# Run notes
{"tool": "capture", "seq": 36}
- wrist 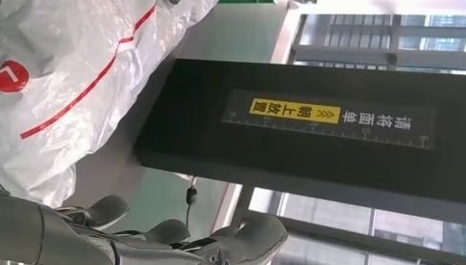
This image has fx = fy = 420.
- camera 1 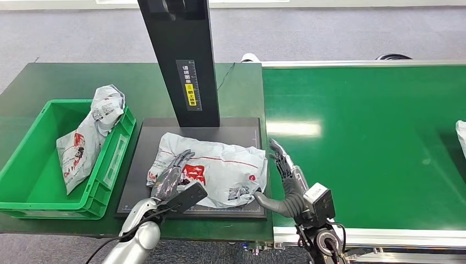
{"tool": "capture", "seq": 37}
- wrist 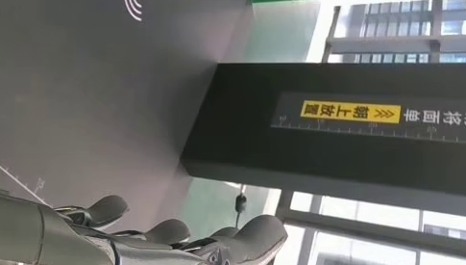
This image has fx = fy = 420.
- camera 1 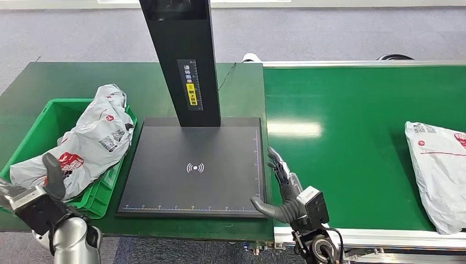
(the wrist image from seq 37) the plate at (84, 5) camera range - 28.9 cm
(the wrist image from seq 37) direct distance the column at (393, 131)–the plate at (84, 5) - 28.0 cm
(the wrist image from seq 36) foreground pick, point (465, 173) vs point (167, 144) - point (465, 173)
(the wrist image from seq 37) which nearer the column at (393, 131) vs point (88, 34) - point (88, 34)
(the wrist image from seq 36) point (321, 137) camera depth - 40.3 cm
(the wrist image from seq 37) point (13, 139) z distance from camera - 24.0 cm
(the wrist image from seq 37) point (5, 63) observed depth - 23.1 cm
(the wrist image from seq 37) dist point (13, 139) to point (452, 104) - 35.5 cm
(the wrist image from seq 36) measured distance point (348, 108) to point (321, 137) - 4.1 cm
